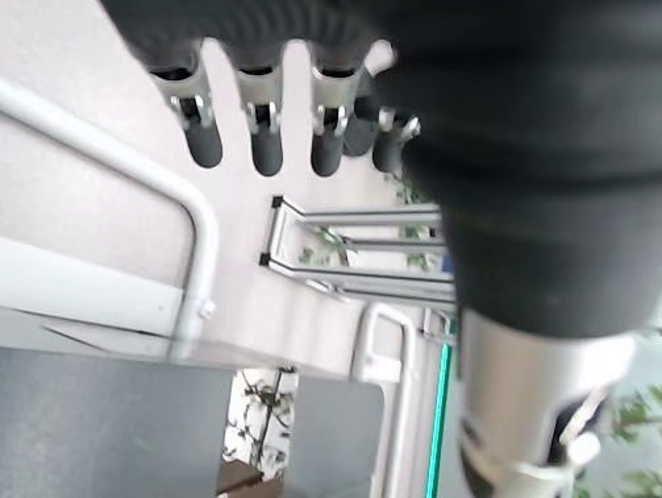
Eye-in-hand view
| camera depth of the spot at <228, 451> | 33cm. |
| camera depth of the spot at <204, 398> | 31cm. |
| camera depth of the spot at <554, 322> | 6cm. |
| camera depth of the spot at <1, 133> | 58cm. |
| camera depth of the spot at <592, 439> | 7cm. |
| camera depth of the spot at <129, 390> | 26cm. |
